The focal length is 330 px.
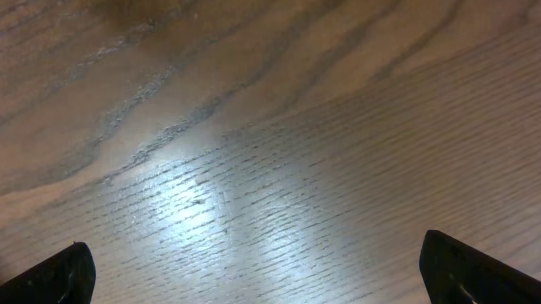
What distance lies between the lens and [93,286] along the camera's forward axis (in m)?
0.094

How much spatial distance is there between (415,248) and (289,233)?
0.085m

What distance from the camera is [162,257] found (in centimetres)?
19.1

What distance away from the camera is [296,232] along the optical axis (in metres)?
0.197

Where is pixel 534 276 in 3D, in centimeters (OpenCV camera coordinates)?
(18.6, 8.8, 24.3)

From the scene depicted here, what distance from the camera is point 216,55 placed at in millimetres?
148

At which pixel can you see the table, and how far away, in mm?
(233, 118), 161 mm

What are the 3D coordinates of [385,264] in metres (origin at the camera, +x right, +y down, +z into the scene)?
(0.075, 0.074, 0.219)

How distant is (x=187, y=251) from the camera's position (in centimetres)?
19.2

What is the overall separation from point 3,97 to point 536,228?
1.041 feet

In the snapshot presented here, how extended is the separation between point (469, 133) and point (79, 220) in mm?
221

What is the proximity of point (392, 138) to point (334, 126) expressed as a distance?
0.111 ft

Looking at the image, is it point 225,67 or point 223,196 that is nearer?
point 225,67

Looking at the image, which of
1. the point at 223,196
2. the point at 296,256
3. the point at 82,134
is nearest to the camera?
the point at 82,134

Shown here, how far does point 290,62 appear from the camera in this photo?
0.154 meters

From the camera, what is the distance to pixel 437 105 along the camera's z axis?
0.573ft

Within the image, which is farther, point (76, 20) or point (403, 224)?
point (403, 224)

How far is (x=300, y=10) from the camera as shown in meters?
0.145
